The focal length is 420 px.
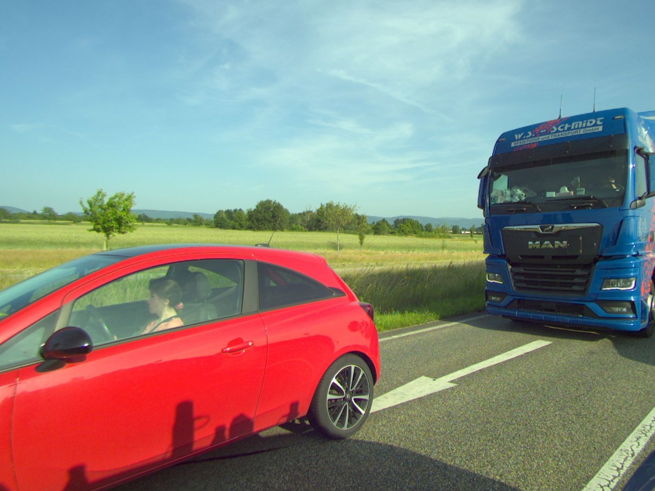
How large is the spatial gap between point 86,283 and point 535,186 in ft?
27.4

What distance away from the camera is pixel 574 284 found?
21.9 ft

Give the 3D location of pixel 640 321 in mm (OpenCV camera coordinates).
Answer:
(4661, 1093, 6143)

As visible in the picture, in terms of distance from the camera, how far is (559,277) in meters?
6.77

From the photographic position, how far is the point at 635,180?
615cm

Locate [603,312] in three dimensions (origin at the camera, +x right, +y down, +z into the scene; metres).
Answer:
(4.24, 1.00, 6.35)

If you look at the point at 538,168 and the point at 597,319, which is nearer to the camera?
the point at 597,319

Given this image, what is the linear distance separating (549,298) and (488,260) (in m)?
1.24

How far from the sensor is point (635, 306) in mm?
6186

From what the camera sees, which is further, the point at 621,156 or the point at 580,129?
the point at 580,129

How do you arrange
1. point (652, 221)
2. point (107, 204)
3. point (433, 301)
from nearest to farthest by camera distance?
point (652, 221), point (433, 301), point (107, 204)

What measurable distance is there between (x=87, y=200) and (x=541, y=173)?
80.1 feet

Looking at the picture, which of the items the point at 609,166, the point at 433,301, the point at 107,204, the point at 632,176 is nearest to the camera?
the point at 632,176

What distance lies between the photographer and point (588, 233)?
21.2 feet

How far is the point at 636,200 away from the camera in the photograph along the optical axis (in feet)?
20.0

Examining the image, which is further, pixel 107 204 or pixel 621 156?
pixel 107 204

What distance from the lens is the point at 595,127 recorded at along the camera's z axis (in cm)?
663

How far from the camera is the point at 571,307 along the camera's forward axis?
6756mm

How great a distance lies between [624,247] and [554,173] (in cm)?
238

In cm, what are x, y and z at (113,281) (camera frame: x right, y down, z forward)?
(-114, 19, 223)

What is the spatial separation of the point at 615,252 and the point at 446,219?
37.5 m

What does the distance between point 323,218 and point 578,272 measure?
26960mm

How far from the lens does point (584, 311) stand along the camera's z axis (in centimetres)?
670
